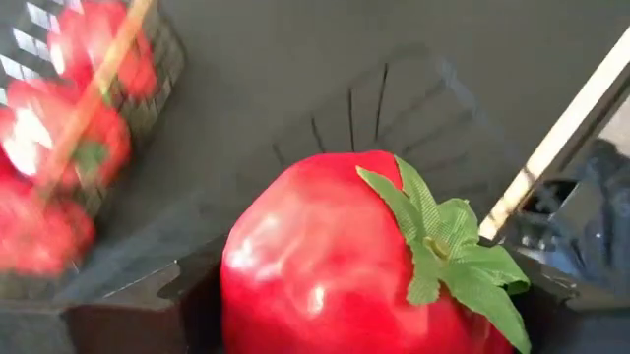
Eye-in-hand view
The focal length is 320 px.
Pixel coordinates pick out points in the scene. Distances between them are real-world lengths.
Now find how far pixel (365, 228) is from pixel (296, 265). 16 mm.
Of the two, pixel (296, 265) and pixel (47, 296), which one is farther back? Pixel (47, 296).
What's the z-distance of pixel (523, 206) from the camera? 310 mm.
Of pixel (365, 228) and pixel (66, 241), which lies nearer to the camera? Pixel (365, 228).
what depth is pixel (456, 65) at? 315 mm.
